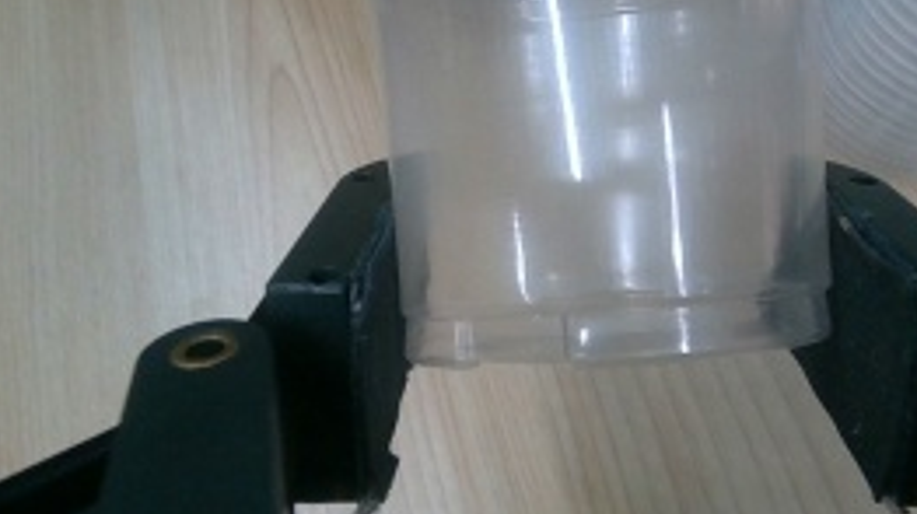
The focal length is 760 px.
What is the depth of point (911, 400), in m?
0.074
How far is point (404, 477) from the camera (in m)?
0.192
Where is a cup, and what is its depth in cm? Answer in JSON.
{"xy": [600, 57], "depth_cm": 7.8}
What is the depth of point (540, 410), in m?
0.199
